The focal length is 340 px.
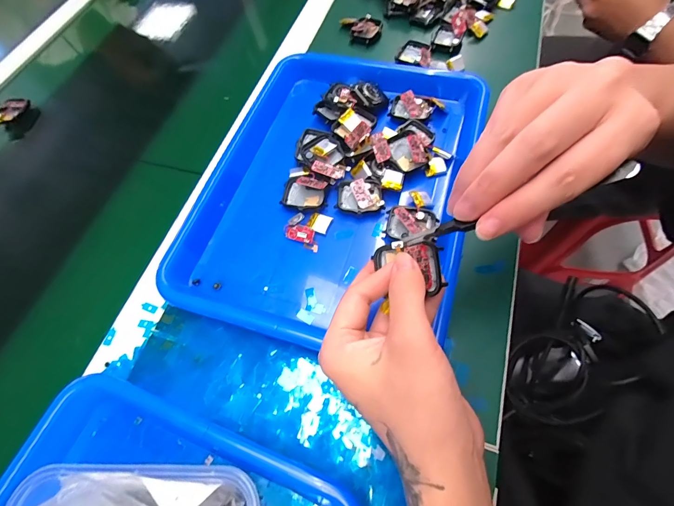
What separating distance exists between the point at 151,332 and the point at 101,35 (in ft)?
3.67

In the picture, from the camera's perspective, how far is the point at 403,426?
167 mm

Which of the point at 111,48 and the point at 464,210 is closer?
the point at 464,210

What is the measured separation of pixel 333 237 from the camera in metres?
0.33

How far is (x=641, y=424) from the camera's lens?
0.28 m

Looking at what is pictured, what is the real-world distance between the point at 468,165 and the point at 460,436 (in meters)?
0.14

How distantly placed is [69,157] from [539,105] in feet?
4.59

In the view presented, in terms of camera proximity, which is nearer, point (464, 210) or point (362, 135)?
point (464, 210)

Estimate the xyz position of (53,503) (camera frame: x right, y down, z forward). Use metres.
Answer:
(-0.144, 0.127, 0.173)

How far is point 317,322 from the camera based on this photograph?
0.29 meters

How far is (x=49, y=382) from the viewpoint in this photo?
3.116 feet

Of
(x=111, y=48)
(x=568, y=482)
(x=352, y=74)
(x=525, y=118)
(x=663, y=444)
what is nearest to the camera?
(x=525, y=118)

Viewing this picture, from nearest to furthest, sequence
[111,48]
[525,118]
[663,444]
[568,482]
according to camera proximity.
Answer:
[525,118] < [663,444] < [568,482] < [111,48]

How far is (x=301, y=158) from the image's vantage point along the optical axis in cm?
36.0

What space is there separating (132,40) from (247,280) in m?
1.14

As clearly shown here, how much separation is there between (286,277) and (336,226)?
2.69 inches

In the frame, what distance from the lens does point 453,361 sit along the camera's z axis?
0.921 feet

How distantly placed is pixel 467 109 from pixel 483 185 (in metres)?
0.26

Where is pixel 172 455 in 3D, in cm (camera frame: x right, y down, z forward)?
(-12.3, 15.1, 25.4)

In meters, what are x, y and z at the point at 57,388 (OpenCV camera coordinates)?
(-0.787, 0.381, 0.961)

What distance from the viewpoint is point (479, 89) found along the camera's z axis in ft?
1.22

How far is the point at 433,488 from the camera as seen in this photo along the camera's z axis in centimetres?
16.0
